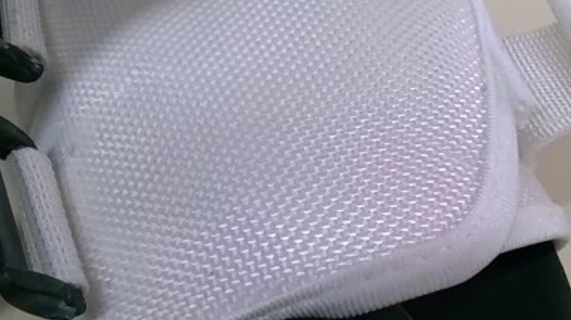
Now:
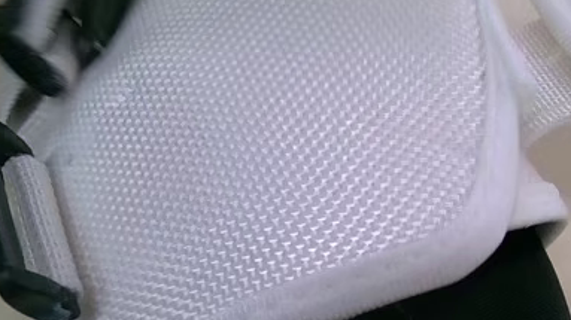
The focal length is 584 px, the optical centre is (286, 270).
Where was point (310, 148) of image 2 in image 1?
[321, 149]
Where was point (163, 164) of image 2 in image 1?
[170, 159]
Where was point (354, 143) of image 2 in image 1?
[363, 147]
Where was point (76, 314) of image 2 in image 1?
[82, 310]
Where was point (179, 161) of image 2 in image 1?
[188, 156]
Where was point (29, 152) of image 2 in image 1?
[31, 144]
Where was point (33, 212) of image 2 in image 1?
[35, 206]
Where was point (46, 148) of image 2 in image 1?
[50, 140]
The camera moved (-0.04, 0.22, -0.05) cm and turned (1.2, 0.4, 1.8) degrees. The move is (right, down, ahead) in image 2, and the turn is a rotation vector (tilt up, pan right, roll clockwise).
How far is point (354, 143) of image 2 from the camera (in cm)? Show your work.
In image 1: (363, 147)
Lens distortion: small
With the camera's turn undone = (363, 147) rotated by (-1.2, -0.4, -1.8) degrees = (355, 158)
Parallax in y = 158 - 143 = 15 px
Pixels from centre = 158 - 270 = -112 px
Depth = (focal length · move down - pixels from centre · move ahead) / parallax = (584 · 0.22 - (-112) · (-0.05)) / 15 = (128.48 - 5.6) / 15 = 122.88 / 15 = 8.2 cm
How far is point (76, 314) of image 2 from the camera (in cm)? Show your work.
In image 1: (82, 310)
Lens distortion: small
With the camera's turn undone = (82, 310) rotated by (-1.2, -0.4, -1.8) degrees = (79, 329)
Parallax in y = 329 - 314 = 15 px
Pixels from centre = 329 - 270 = 59 px
Depth = (focal length · move down - pixels from centre · move ahead) / parallax = (584 · 0.22 - 59 · (-0.05)) / 15 = (128.48 - (-2.95)) / 15 = 131.43 / 15 = 8.8 cm
